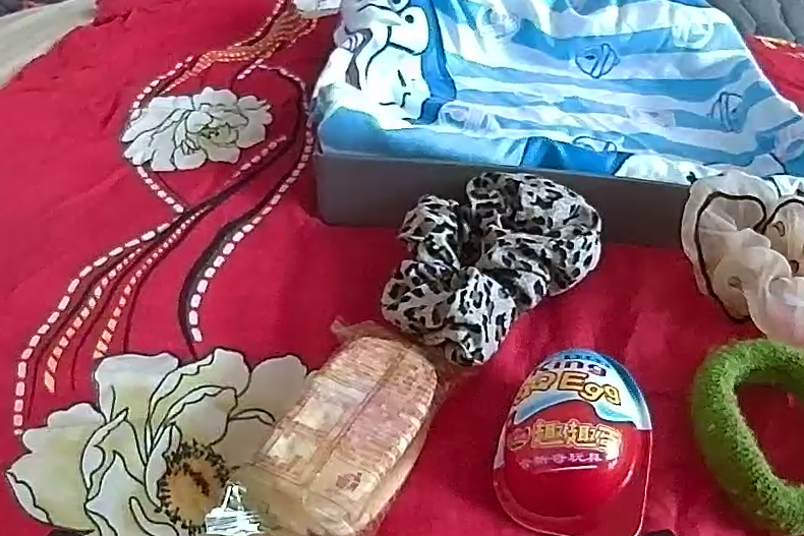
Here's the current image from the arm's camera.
If you kept only the pixel columns with index below width / 2, would the cream scrunchie near (784, 260) still be visible?
Answer: No
If a sideways scanning beam hits the wrapped snack cake after the leopard scrunchie near (489, 257), is it travelling toward the left or right?
Answer: Left
Claim one: the cream scrunchie near (784, 260) sits left of the leopard scrunchie near (489, 257). Claim two: the cream scrunchie near (784, 260) sits right of the leopard scrunchie near (489, 257). Which claim is false, the first claim or the second claim?
Answer: The first claim
To set a cup at the far left of the pair in the image, next to which object should it go, the red toy egg near (572, 439) or the wrapped snack cake?
Answer: The wrapped snack cake
Mirror this picture across its vertical midline: is the red toy egg near (572, 439) now left or right of centre?
Answer: Left
Were the photo reflected across its vertical midline, where would the blue striped cloth near (569, 73) end up, left or right?
Answer: Left
